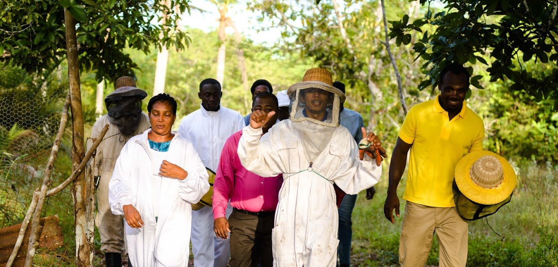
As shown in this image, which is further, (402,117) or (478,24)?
(402,117)

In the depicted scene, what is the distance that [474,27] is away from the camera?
5.80 metres

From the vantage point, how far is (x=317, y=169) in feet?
13.6

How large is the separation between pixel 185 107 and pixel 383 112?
73.3 ft

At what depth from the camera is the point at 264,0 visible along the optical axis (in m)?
14.0

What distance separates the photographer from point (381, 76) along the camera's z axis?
13281 millimetres

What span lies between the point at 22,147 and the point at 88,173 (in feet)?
5.53

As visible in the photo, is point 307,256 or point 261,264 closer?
point 307,256

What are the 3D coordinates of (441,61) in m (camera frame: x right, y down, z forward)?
(1.77, -0.78, 5.93)

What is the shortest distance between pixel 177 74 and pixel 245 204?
1215 inches

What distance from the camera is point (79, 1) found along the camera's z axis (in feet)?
17.2

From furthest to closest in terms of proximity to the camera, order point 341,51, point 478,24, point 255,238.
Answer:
point 341,51 → point 478,24 → point 255,238

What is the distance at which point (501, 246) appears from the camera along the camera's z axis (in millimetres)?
7500

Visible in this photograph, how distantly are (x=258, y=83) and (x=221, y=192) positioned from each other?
2.40 m

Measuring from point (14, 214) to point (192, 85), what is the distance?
96.6ft

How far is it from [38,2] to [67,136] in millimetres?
1686

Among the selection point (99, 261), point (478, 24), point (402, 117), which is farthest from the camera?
point (402, 117)

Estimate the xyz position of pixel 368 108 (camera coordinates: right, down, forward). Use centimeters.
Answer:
(226, -63, 1381)

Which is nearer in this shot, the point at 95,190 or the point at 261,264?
the point at 261,264

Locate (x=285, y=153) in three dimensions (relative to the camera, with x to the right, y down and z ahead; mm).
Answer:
(48, 155, 4168)

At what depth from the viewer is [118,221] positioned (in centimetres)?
620

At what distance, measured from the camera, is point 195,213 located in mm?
6270

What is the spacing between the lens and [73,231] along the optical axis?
5.91 metres
